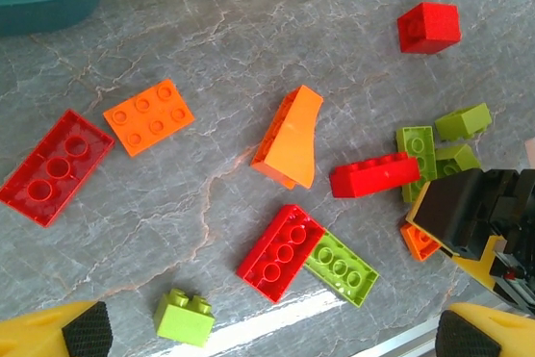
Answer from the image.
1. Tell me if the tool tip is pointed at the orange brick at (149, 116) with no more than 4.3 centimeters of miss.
Nope
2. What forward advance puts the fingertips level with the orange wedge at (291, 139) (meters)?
That'd be 0.177 meters.
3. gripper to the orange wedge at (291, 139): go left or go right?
Should be right.
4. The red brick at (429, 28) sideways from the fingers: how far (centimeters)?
It's 12.8 centimeters to the right.
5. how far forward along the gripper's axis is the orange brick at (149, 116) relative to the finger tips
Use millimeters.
About 163 millimeters.
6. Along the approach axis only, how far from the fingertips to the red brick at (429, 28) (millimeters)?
Approximately 268 millimeters.
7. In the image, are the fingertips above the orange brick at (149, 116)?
Nope.
